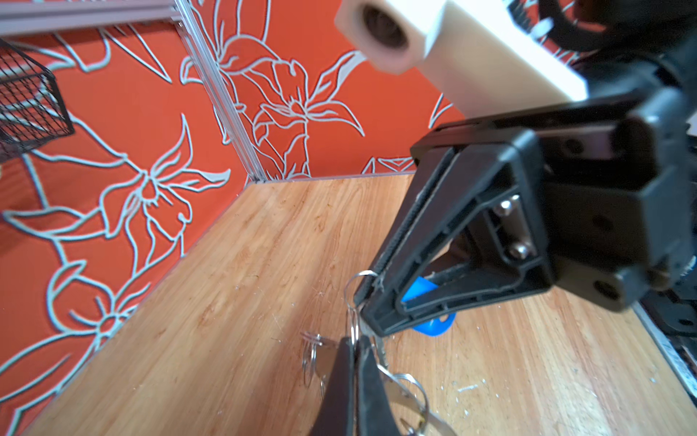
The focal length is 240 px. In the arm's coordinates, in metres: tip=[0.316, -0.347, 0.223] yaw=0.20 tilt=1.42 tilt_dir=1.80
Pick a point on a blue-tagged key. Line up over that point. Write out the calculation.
Blue-tagged key: at (418, 293)
Going straight down, the gripper lands: below the picture
Error right in the picture: about 0.030 m
Error up in the picture: about 0.021 m
Picture right, in the arm's axes = (cos(yaw), sin(yaw)) = (cos(0.20), sin(0.20)) = (0.980, 0.199)
Picture up, in the arm's axes = (-sin(yaw), cos(yaw)) = (-0.199, 0.980)
Move = error right * picture right + error up * picture up = 0.030 * (0.980, 0.199) + 0.021 * (-0.199, 0.980) = (0.025, 0.027) m
New position = tip + move = (0.316, -0.347) + (0.025, 0.027) = (0.341, -0.320) m
Distance to move = sqrt(0.025^2 + 0.027^2) = 0.037 m
Lined up to begin with (within 0.02 m)? 0.037 >= 0.02, so no
